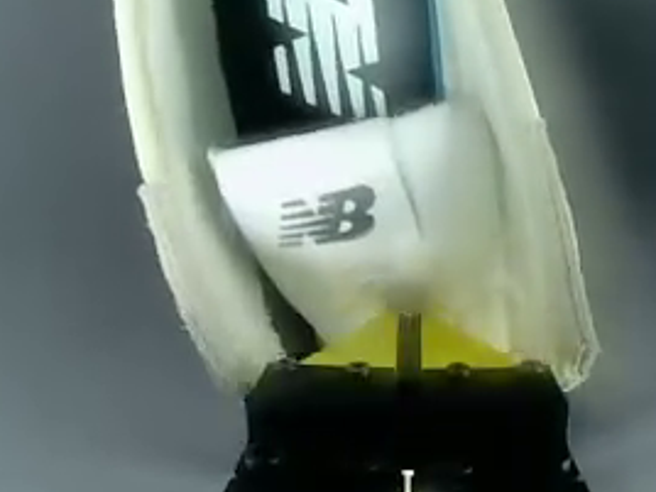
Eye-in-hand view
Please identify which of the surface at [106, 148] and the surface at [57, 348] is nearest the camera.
the surface at [106, 148]

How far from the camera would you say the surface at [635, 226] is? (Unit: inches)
7.3 inches

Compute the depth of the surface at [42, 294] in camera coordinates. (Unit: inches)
8.2 inches

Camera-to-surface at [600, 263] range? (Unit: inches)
7.6 inches

